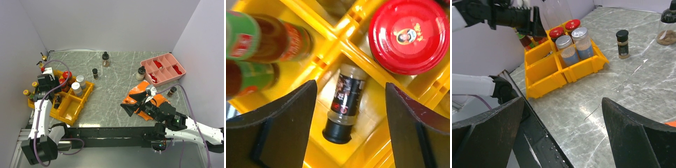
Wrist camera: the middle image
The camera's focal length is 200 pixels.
The z-distance from the camera to the small black-capped bottle at pixel (344, 104) is 9.9 in.
At its longest, the small black-capped bottle at pixel (344, 104) measures roughly 4.1 in.
The span of the small black-capped bottle at pixel (344, 104) from edge to edge is 1.4 in.
